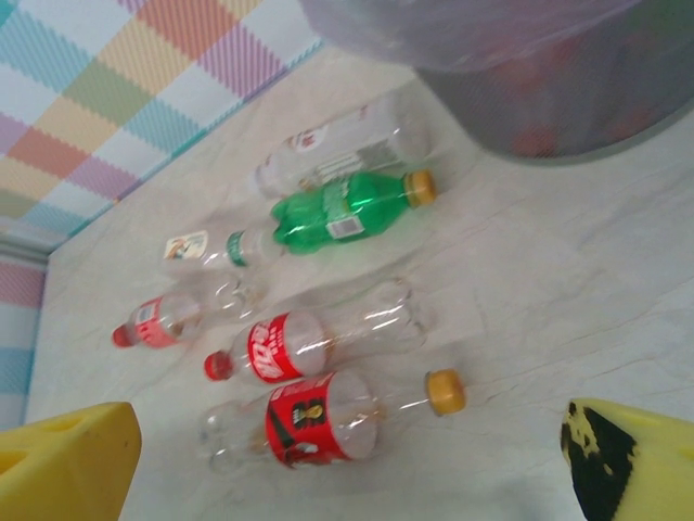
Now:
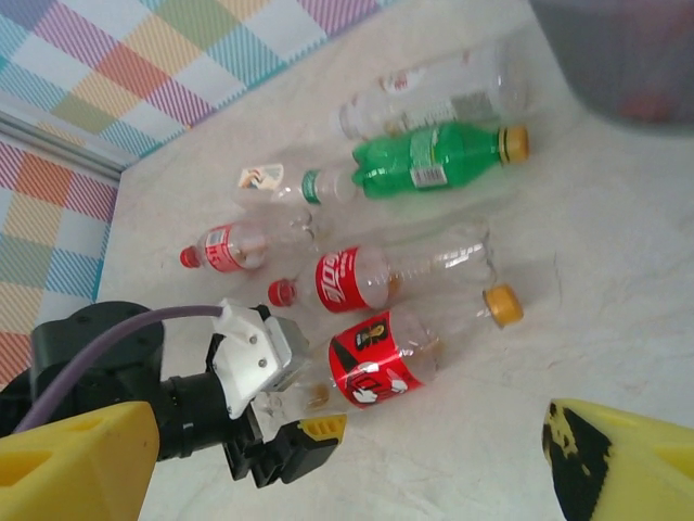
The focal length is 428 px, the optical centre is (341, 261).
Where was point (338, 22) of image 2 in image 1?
[251, 87]
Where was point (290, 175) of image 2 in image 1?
[214, 240]
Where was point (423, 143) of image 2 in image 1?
[335, 196]
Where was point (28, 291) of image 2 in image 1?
out of view
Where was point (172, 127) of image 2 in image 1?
[98, 203]
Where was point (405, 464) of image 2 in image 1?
out of view
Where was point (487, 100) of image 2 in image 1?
[389, 148]
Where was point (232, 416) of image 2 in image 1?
moved
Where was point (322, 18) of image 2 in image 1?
[235, 85]
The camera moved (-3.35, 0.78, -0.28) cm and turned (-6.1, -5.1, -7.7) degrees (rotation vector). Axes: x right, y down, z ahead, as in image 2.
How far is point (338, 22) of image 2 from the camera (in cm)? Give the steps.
Match in image 1: (251, 87)
Lens distortion: small
Corrected for the turn = (251, 87) rotated by (6.1, 5.1, 7.7) degrees = (314, 25)
Parallax in x = 314 - 338 = -24 px
Pixels from centre = 314 - 341 = -27 px
Depth = (focal length * move right - pixels from centre * move ahead) / parallax = (428 * (-3.35) - (-27) * (-0.28)) / (-24) = (-1433.8 - 7.56) / (-24) = -1441.36 / (-24) = 60.1 cm
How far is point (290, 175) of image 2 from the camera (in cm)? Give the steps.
Match in image 1: (214, 240)
Lens distortion: small
Corrected for the turn = (214, 240) rotated by (6.1, 5.1, 7.7) degrees = (260, 181)
Parallax in x = 260 - 290 = -30 px
Pixels from centre = 260 - 341 = -81 px
Depth = (focal length * move right - pixels from centre * move ahead) / parallax = (428 * (-3.35) - (-81) * (-0.28)) / (-30) = (-1433.8 - 22.68) / (-30) = -1456.48 / (-30) = 48.5 cm
